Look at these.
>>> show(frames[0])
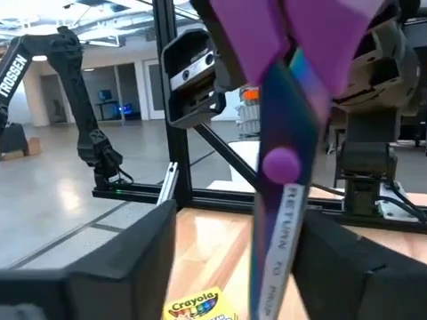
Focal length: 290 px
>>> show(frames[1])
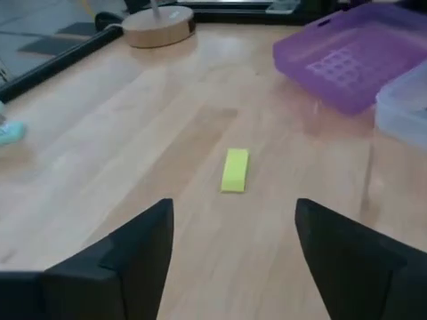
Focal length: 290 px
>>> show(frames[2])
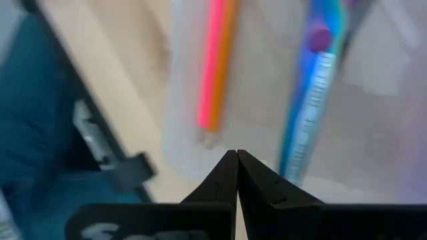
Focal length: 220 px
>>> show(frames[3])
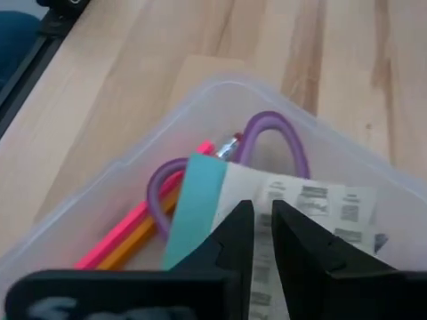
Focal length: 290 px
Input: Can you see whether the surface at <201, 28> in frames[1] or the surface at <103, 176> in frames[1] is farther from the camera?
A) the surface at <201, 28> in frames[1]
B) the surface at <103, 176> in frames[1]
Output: A
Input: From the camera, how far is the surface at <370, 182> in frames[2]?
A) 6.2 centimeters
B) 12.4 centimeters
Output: B
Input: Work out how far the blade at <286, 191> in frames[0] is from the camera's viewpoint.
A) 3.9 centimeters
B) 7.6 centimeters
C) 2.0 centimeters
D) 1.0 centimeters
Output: B
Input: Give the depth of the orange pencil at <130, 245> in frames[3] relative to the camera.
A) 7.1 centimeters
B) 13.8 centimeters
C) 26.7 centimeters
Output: B
